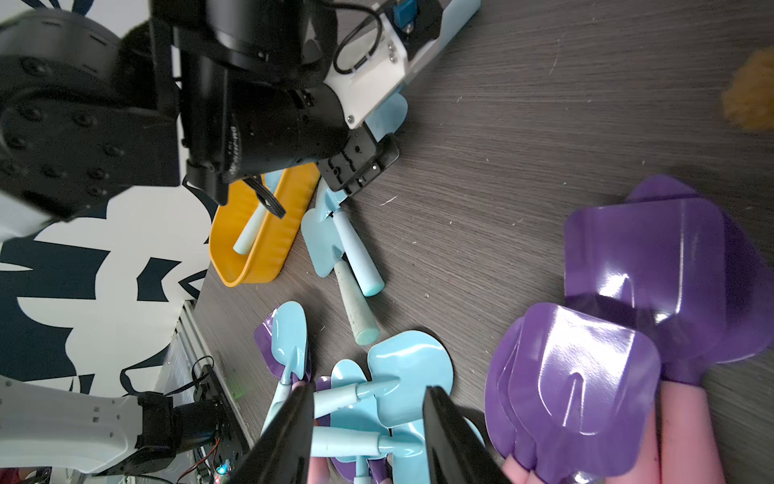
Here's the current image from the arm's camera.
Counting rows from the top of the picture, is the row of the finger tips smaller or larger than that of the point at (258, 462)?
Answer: Smaller
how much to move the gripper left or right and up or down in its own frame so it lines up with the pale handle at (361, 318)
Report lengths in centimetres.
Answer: Left by 1.3 centimetres, then down by 9.4 centimetres
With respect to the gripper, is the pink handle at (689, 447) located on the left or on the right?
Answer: Right
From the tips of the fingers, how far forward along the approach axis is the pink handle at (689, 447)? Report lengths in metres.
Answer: 0.019 metres
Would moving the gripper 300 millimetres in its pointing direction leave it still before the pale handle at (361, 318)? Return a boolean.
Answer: False
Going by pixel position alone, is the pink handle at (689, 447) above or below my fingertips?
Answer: Below
